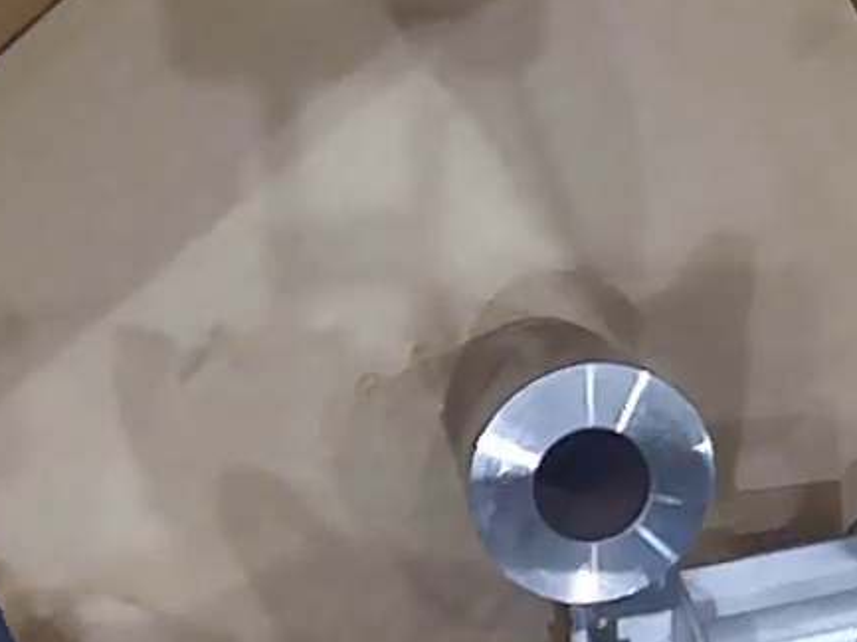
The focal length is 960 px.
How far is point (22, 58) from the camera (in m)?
0.166
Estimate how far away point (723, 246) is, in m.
0.189
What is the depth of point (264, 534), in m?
0.201
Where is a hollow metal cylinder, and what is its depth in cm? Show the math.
Location: (553, 395)
Opposite edges: (465, 488), (704, 424)
Span in the image = sqrt((704 - 465)**2 + (488 - 424)**2) = 247 px
True span ~ 3.7 cm
Depth = focal length * true span / span in the image = 960 * 3.7 / 247 = 14.4 cm
